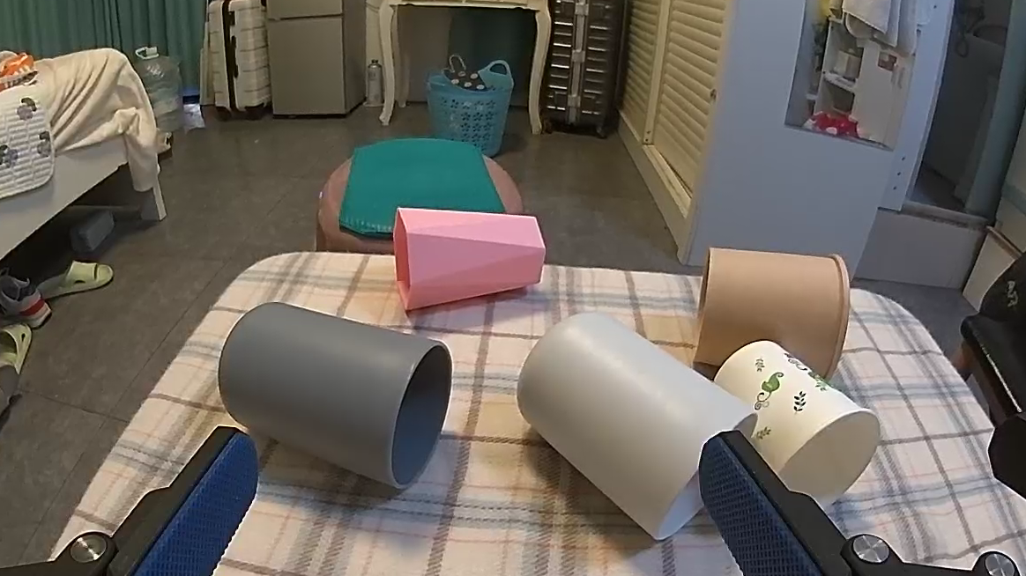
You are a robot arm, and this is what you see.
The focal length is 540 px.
1. If the robot kept only the left half of the image, would the grey cup at [352, 394] still be visible?
yes
2. If the brown paper cup at [787, 299] tows the grey cup at [352, 394] behind it, which way is the pair heading in the image, left or right?
right
3. If a horizontal line swept down the image from its top edge, which would it touch first, the grey cup at [352, 394] or the brown paper cup at [787, 299]?
the brown paper cup
